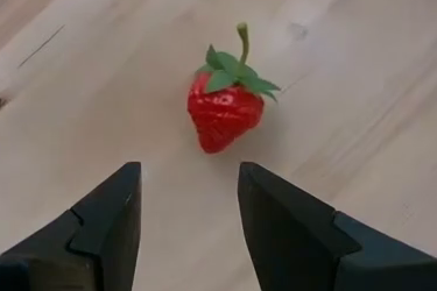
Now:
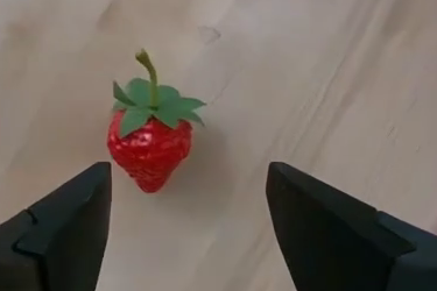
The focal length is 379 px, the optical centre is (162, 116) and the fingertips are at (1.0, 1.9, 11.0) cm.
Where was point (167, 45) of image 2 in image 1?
[258, 31]
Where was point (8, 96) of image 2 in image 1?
[111, 35]
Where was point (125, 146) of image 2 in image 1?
[206, 101]
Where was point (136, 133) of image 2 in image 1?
[220, 92]
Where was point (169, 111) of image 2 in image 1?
[250, 84]
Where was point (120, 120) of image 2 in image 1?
[207, 79]
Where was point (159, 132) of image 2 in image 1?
[240, 98]
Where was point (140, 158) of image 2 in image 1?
[217, 116]
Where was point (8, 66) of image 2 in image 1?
[118, 10]
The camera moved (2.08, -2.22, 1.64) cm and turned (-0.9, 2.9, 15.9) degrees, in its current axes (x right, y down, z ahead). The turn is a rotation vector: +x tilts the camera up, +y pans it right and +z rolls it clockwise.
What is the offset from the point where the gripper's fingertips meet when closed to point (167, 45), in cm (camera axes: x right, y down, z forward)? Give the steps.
Match in image 1: (258, 31)
Lens distortion: small
Without the rotation = (258, 31) rotated by (0.9, -2.9, -15.9) degrees = (211, 5)
Disparity in x = 211 - 167 = 44 px
Pixels from centre = 211 - 162 = 49 px
Depth = (focal length × move right - pixels from centre × move ahead) / disparity = (379 × 2.08 - 49 × 1.64) / 44 = (788.32 - 80.36) / 44 = 707.96 / 44 = 16.1 cm
Right of the camera = (x - centre x) × depth / focal length = (167 - 162) × 16.1 / 379 = 0.2 cm
Down from the camera = (y - centre y) × depth / focal length = (45 - 116) × 16.1 / 379 = -3.0 cm
Offset = (right, down, depth) - fingertips = (0.2, -3.0, 16.1) - (1.0, 1.9, 11.0) = (-0.8, -4.9, 5.1) cm
Between the fingers? no
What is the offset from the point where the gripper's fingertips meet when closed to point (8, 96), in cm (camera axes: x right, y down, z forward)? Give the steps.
Match in image 1: (111, 35)
Lens distortion: small
Without the rotation = (111, 35) rotated by (0.9, -2.9, -15.9) degrees = (70, 48)
Disparity in x = 70 - 8 = 62 px
Pixels from centre = 70 - 162 = -92 px
Depth = (focal length × move right - pixels from centre × move ahead) / disparity = (379 × 2.08 - (-92) × 1.64) / 62 = (788.32 - (-150.88)) / 62 = 939.2 / 62 = 15.1 cm
Right of the camera = (x - centre x) × depth / focal length = (8 - 162) × 15.1 / 379 = -6.1 cm
Down from the camera = (y - centre y) × depth / focal length = (96 - 116) × 15.1 / 379 = -0.8 cm
Offset = (right, down, depth) - fingertips = (-6.1, -0.8, 15.1) - (1.0, 1.9, 11.0) = (-7.1, -2.7, 4.1) cm
Between the fingers? no
